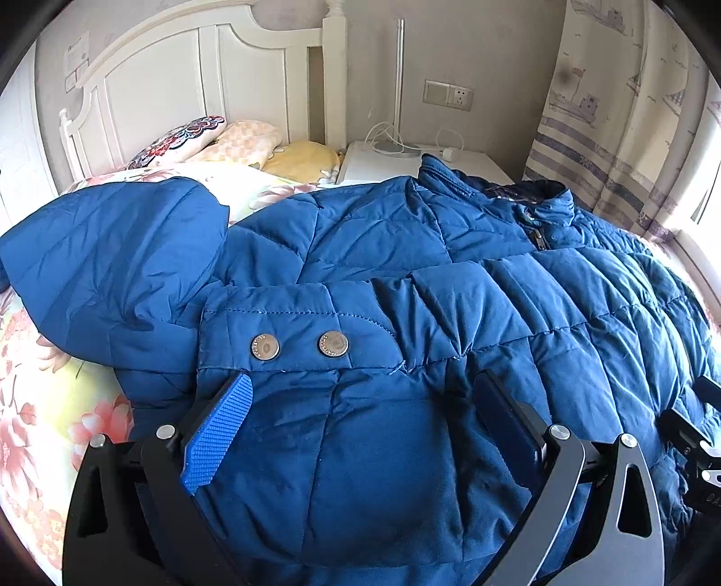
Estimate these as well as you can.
Input: How far back from the lens is the surface at (380,304) in millimeters?
Output: ~142 mm
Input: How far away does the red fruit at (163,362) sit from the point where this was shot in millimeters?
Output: no red fruit visible
Input: Report the depth value at the white nightstand. In millimeters, please.
Output: ~776 mm
Input: The surface at (221,294) — depth in millimeters?
Output: ~139 mm
